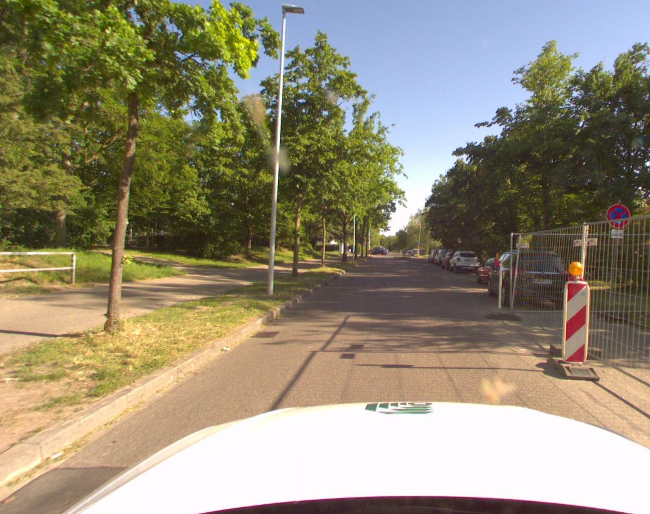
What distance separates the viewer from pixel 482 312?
977 centimetres

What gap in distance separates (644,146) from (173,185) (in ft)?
94.6

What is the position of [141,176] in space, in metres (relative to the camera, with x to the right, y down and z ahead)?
(-11.17, -4.99, 28.04)

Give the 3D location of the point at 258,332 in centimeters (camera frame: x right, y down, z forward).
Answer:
(-118, 143, 825)

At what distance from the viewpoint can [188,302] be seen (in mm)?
10463

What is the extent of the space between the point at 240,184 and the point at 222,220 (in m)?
4.50

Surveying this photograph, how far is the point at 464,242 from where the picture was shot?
4413 cm

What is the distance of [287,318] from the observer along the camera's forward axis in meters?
9.70

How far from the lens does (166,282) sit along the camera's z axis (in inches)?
632

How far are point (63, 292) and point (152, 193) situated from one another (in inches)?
669

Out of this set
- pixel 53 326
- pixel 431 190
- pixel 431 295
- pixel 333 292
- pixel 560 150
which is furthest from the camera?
pixel 431 190

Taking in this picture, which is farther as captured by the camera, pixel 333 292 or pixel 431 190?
pixel 431 190

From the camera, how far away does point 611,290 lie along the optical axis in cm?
1395

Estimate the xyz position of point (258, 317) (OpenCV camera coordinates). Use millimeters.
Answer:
(-1295, 1234, 8988)

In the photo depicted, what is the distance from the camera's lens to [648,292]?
12.8 metres

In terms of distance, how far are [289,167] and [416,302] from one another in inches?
373

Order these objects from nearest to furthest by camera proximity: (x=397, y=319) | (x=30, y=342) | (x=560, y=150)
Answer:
(x=30, y=342), (x=397, y=319), (x=560, y=150)

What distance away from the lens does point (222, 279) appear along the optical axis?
18.4 metres

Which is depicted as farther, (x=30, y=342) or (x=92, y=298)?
(x=92, y=298)

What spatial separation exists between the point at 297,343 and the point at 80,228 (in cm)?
1958

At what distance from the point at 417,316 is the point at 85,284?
10128 mm

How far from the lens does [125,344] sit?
6248 millimetres

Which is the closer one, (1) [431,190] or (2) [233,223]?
(2) [233,223]
